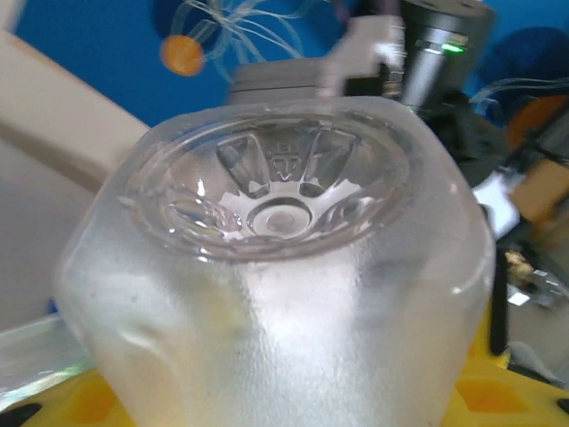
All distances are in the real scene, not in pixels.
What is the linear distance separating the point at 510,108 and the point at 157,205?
0.721 m

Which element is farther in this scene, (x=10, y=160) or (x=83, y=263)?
(x=10, y=160)

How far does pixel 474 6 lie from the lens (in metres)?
0.198

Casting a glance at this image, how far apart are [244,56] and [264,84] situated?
1.701 ft

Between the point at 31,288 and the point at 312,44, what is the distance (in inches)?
20.15

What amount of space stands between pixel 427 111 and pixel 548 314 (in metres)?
2.315

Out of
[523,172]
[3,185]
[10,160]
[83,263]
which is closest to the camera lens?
[83,263]

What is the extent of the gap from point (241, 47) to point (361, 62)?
1.719 ft

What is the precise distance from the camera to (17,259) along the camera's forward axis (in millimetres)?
456

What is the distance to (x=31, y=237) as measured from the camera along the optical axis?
19.36 inches

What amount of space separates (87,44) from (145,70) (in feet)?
0.301

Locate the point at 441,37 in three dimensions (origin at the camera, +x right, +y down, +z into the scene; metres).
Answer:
(0.076, -0.085, 0.183)

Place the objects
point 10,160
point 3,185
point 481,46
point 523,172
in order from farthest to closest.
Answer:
point 523,172 > point 10,160 > point 3,185 > point 481,46

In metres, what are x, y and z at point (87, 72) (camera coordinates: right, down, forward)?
(-0.315, -0.226, 0.614)

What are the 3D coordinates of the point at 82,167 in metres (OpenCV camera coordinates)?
(-0.362, -0.083, 0.686)

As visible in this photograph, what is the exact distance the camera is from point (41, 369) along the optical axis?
1.116 feet

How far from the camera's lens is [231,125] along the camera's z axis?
8.7cm

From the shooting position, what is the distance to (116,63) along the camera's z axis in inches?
23.94

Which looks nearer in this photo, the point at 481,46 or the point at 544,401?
the point at 544,401

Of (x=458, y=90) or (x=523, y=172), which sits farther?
(x=523, y=172)

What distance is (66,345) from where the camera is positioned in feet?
1.218

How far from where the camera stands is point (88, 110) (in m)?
0.641

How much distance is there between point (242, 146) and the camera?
85 millimetres
